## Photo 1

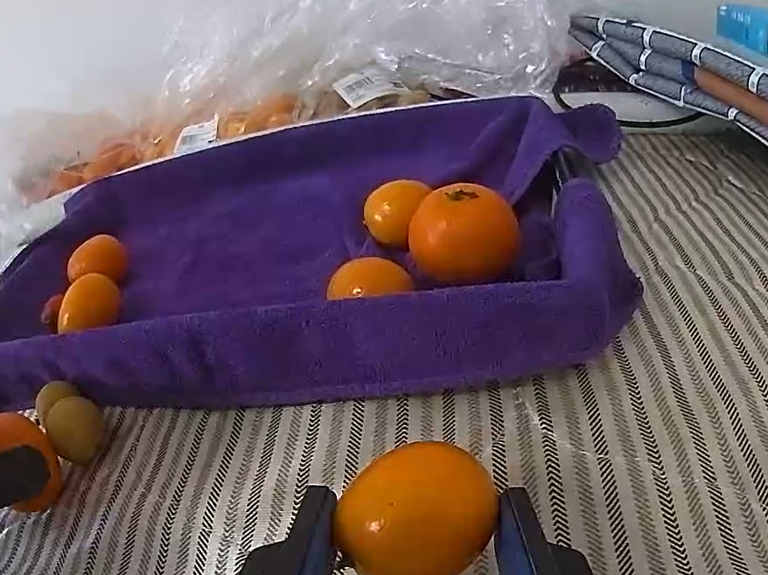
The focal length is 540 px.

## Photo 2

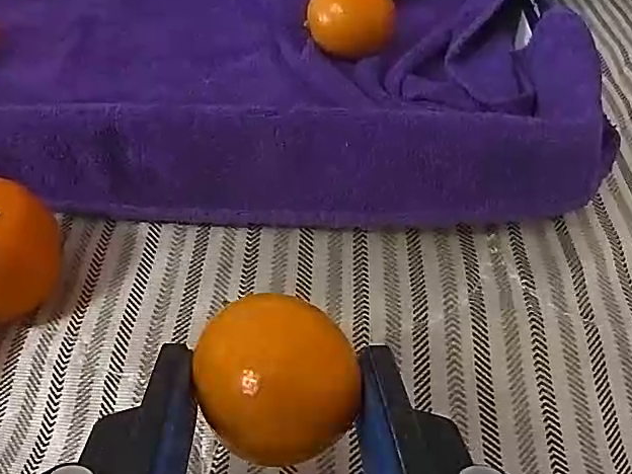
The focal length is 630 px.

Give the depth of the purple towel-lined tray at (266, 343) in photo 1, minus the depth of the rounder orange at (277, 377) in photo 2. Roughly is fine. 8 centimeters
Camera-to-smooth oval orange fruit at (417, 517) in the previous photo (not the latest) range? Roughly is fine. 10 centimeters
